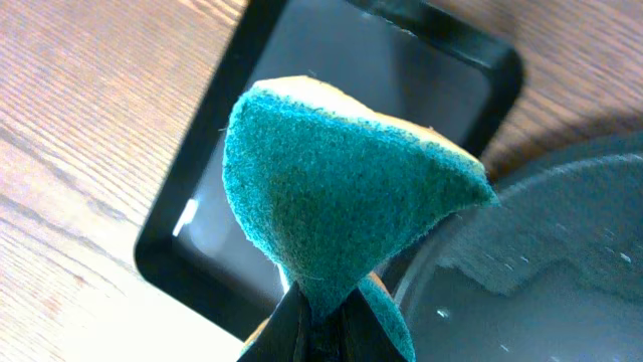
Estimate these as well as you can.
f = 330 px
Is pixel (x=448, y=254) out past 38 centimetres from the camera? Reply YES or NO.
NO
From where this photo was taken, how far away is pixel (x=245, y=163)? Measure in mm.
approximately 78 millimetres
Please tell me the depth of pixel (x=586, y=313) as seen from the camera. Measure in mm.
approximately 246 millimetres
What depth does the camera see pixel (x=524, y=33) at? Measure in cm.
approximately 23.3 centimetres
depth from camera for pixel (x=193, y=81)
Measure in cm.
approximately 27.4 centimetres
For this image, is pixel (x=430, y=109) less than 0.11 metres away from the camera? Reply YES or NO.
NO
